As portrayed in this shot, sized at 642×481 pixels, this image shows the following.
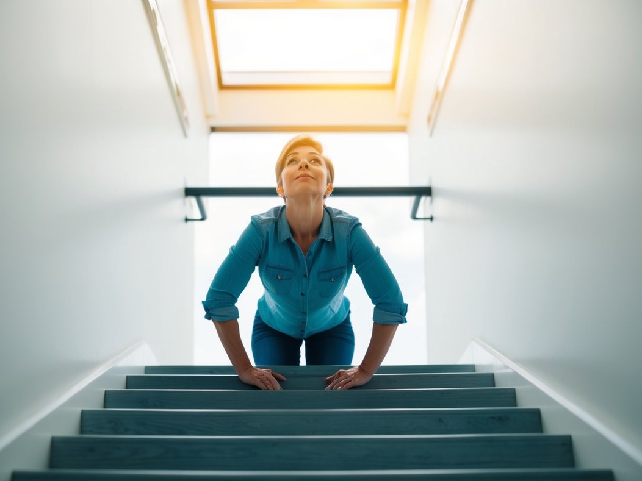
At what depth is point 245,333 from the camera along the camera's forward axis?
5564mm

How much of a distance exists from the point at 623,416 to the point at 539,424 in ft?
1.31

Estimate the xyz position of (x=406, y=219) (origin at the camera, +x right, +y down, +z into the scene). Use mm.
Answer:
(816, -197, 5141)

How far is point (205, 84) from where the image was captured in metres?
4.79

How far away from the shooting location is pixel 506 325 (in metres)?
2.25

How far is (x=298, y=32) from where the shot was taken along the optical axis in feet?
16.2

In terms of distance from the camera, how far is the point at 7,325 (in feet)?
4.34

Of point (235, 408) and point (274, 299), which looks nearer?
point (235, 408)

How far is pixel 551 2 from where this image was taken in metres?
1.76

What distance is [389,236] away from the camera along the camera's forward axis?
16.9ft

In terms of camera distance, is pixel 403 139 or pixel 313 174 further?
pixel 403 139

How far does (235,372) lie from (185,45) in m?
2.77

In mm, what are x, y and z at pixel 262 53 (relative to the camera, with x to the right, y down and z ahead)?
(-563, -1782, 5117)

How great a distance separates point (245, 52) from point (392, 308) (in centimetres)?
390

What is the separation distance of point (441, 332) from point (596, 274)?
256 cm

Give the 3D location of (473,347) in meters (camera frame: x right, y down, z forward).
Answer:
(0.76, 0.54, 2.70)

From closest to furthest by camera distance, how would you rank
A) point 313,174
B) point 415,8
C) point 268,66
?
point 313,174 → point 415,8 → point 268,66

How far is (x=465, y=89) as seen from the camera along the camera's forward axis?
9.68 ft

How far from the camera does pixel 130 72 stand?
2463 mm

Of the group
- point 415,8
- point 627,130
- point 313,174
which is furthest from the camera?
point 415,8

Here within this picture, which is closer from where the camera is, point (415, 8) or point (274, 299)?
point (274, 299)

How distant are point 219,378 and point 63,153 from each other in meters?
0.97

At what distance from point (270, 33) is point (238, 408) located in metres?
3.98
